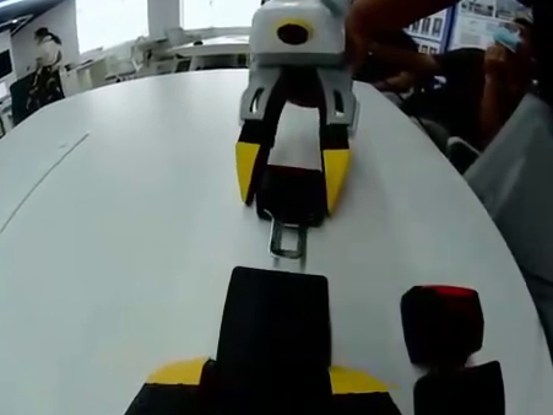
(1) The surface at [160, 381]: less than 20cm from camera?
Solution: Yes
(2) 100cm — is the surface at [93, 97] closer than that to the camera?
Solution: Yes
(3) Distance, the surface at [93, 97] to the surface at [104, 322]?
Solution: 68.5cm
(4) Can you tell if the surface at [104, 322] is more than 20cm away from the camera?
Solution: No
